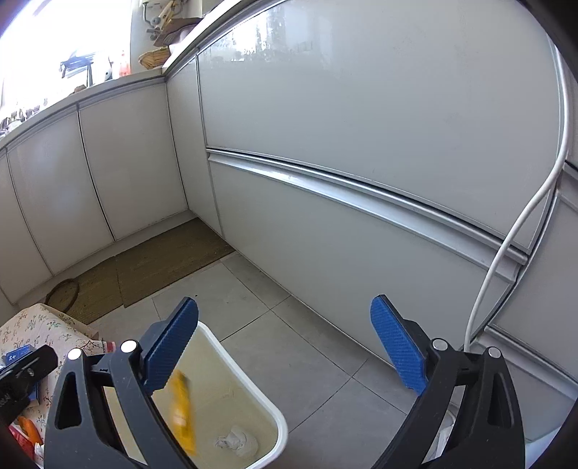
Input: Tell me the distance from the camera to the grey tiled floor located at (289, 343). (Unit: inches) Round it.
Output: 20
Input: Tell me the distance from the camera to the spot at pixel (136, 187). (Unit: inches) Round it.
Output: 31
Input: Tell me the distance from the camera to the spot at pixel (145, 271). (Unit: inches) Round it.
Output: 30
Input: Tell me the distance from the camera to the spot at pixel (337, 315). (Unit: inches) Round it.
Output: 17
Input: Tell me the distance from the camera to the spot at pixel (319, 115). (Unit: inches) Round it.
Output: 11
